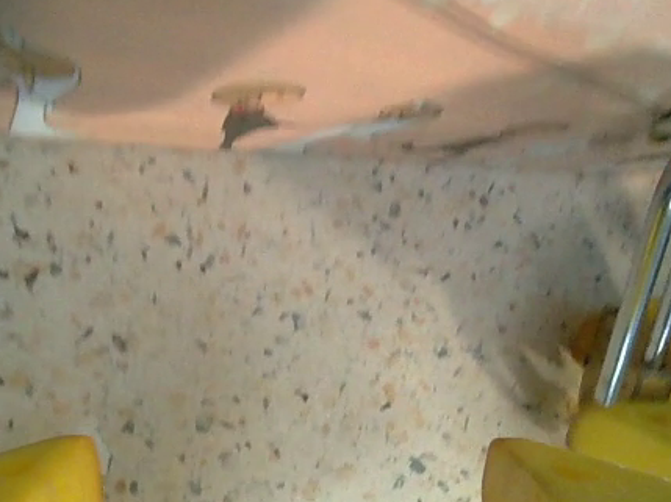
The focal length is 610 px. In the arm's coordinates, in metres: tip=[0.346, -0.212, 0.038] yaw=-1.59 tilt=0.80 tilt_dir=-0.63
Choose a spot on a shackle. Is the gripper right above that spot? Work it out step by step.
Shackle: pixel (657, 266)
Where the gripper would land: (221, 446)
Error right in the image ~ 0.076 m
Error up in the image ~ 0.034 m
Image right, in the arm's axes = (cos(yaw), sin(yaw)) = (cos(-1.59), sin(-1.59)) = (-0.019, -1.000)
Image up, in the arm's axes = (-sin(yaw), cos(yaw)) = (1.000, -0.019)
Move = error right * image right + error up * image up = 0.076 * (-0.019, -1.000) + 0.034 * (1.000, -0.019) = (0.033, -0.077) m
Target = tip + move = (0.346, -0.212) + (0.033, -0.077) = (0.379, -0.289) m
Distance to move = sqrt(0.033**2 + (-0.077)**2) = 0.084 m
Lined up (within 0.02 m)? 0.084 >= 0.02, so no
